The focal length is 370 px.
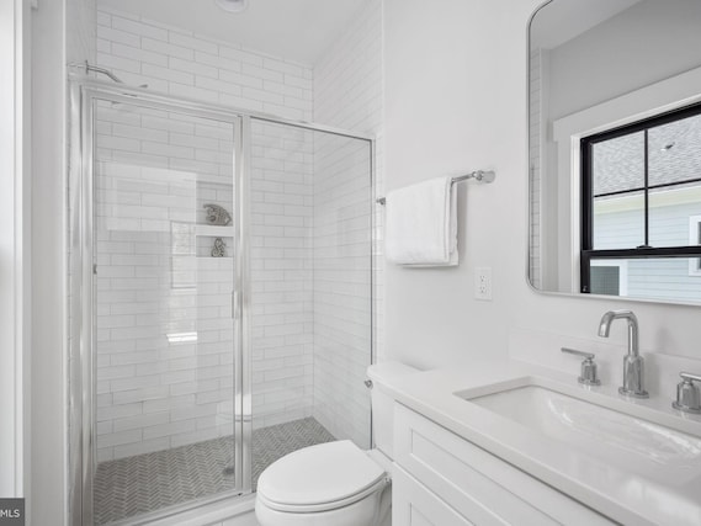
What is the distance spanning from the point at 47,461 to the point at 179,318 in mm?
684

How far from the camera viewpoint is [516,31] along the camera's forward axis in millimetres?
1274

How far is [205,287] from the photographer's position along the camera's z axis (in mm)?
1741

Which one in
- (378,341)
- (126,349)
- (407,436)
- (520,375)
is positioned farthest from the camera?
(378,341)

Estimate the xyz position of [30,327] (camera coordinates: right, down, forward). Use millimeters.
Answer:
(-1088, 217, 1205)

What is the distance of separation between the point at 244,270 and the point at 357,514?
113 cm

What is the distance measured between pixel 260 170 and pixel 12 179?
1.00 m

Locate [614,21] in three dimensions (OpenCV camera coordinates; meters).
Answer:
(0.71, -0.65, 1.03)

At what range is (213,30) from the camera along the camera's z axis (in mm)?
2357

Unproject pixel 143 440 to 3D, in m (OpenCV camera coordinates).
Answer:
(-0.96, 0.82, 1.66)

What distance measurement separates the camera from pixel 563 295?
1.13 metres

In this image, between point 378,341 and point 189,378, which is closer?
point 189,378

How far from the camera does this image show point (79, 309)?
4.74 ft

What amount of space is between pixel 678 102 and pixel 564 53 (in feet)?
1.23

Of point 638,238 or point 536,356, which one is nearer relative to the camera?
point 638,238

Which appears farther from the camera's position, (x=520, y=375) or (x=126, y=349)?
(x=126, y=349)

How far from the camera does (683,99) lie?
2.95 feet

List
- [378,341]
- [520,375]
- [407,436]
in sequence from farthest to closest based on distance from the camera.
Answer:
[378,341] > [520,375] > [407,436]

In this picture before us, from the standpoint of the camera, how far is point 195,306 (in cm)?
173

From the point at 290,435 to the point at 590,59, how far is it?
202 centimetres

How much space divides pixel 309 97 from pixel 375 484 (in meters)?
2.55

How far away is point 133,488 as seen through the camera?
5.25ft

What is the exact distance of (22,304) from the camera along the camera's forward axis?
3.61 feet
